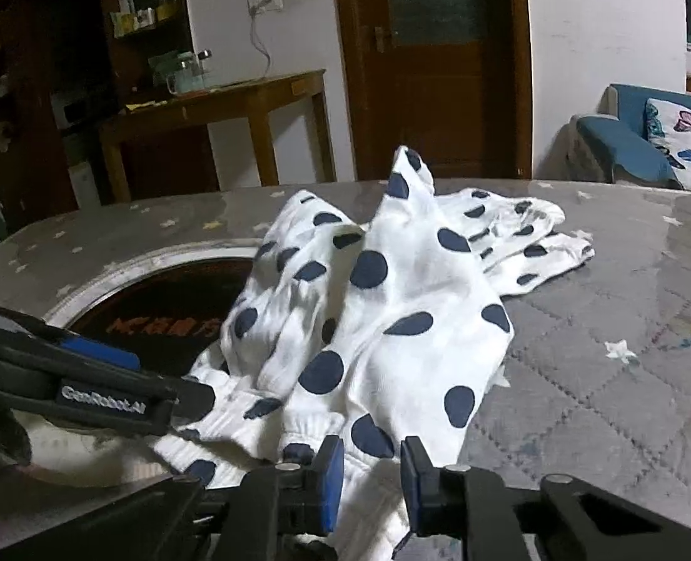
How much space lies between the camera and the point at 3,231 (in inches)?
122.03

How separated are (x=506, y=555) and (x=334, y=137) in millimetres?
2379

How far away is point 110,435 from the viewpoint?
24.4 centimetres

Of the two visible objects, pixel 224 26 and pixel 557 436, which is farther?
pixel 224 26

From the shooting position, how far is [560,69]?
1814mm

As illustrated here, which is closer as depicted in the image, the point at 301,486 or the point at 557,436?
the point at 301,486

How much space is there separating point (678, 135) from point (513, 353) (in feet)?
6.294

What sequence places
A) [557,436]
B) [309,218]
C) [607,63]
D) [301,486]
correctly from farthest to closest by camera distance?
1. [607,63]
2. [309,218]
3. [557,436]
4. [301,486]

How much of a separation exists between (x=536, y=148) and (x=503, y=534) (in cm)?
226.0

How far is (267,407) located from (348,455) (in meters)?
0.070

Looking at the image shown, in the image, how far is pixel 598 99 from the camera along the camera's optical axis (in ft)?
5.951

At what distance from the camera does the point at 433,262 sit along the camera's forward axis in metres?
0.236

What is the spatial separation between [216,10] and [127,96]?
862 mm

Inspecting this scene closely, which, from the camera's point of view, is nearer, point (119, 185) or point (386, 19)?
point (119, 185)

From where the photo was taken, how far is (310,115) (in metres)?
2.276

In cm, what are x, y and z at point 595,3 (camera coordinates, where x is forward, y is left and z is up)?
(160.0, -108.4, 129.8)

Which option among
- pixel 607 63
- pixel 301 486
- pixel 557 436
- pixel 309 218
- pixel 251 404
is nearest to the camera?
pixel 301 486

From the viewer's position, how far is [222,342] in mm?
279

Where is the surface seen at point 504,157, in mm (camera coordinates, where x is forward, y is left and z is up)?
(2300, -830, 667)

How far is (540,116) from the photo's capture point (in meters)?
1.951

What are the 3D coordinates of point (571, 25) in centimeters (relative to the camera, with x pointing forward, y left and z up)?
(169.2, -98.9, 119.4)

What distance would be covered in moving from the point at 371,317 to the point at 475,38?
2.337 m

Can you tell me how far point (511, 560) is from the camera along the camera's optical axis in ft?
0.181
